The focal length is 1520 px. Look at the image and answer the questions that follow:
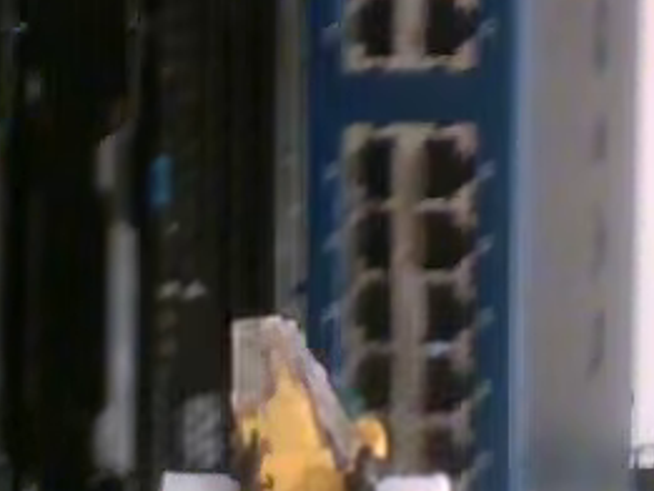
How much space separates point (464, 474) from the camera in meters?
0.300

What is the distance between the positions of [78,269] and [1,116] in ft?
0.112

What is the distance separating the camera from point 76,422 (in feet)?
1.000

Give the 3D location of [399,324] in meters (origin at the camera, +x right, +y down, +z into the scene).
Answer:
(0.014, 0.016, 0.301)

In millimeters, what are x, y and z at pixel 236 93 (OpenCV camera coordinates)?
(-18, -29, 295)

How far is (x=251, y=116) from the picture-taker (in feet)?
0.972

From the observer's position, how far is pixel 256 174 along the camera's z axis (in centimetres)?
29.7

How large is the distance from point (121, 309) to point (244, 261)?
1.03 inches

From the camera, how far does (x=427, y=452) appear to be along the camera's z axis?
302 millimetres

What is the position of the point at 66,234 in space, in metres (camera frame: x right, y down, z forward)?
(-0.051, -0.002, 0.301)

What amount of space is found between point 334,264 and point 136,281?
1.55 inches

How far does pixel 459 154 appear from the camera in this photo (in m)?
0.295

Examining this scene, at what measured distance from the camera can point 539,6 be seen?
0.302 meters

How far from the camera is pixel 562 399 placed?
347 mm

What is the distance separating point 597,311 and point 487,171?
0.119m

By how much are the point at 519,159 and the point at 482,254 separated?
0.065ft

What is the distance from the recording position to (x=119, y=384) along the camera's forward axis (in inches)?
11.93
